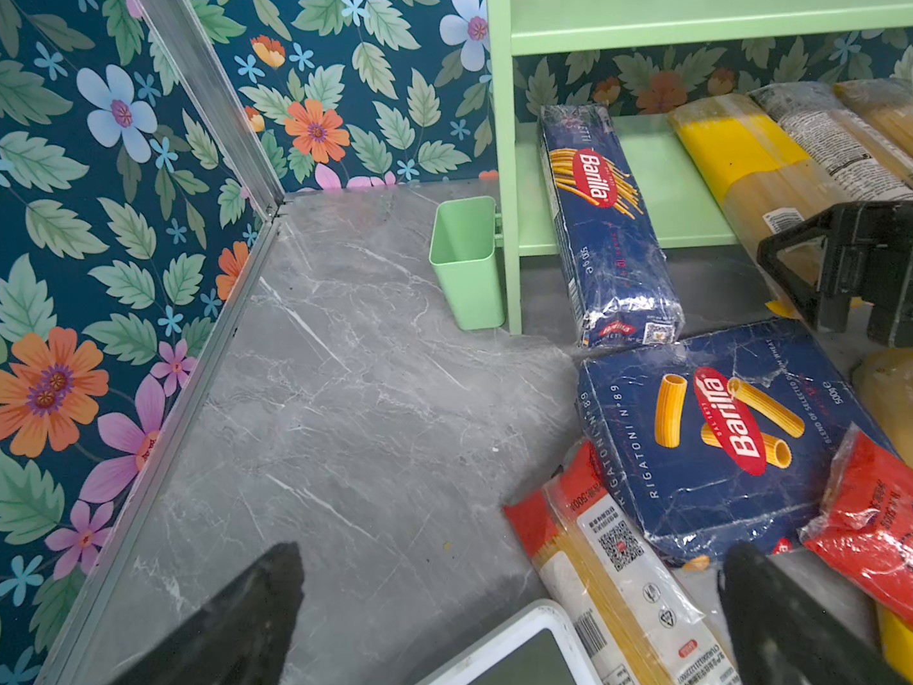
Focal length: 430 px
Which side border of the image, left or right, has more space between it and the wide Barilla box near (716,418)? left
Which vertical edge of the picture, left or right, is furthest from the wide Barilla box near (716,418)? left
